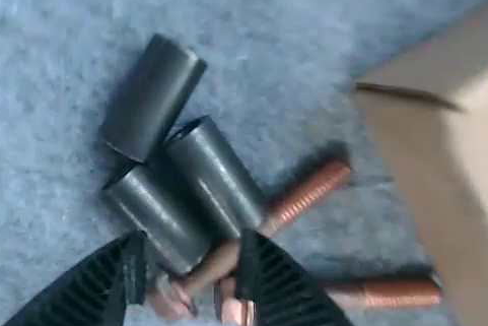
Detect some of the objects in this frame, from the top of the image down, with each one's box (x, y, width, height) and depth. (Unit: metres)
- black metal tube: [100, 35, 107, 127], 0.125 m
- black metal tube: [165, 116, 102, 124], 0.131 m
- copper bolt: [150, 160, 201, 162], 0.137 m
- black metal tube: [103, 165, 112, 110], 0.132 m

